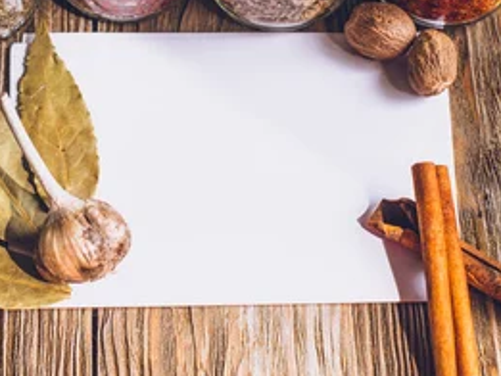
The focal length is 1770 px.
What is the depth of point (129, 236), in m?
0.633
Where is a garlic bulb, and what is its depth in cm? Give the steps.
Location: (71, 223)
Edges: (2, 96), (100, 277)
Apparent size = √((100 − 2)² + (277 − 96)²) = 206 px
Actual size ≈ 7.3 cm
Distance from the camera = focal length × actual size ÷ apparent size = 1770 × 7.3 ÷ 206 = 62.7 cm
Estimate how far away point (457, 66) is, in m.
0.670
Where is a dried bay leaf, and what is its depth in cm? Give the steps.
Location: (58, 117)
Edges: (37, 25), (83, 196)
Apparent size = √((83 − 37)² + (196 − 25)²) = 177 px
Actual size ≈ 6.6 cm
Distance from the camera = focal length × actual size ÷ apparent size = 1770 × 6.6 ÷ 177 = 66.0 cm
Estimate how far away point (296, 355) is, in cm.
63.0
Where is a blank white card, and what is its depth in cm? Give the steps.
Location: (252, 167)
Edges: (14, 87), (409, 194)
Apparent size = √((409 − 14)² + (194 − 87)²) = 409 px
Actual size ≈ 15.3 cm
Distance from the camera = focal length × actual size ÷ apparent size = 1770 × 15.3 ÷ 409 = 66.2 cm
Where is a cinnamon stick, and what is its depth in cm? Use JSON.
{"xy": [436, 281], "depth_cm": 62.2}
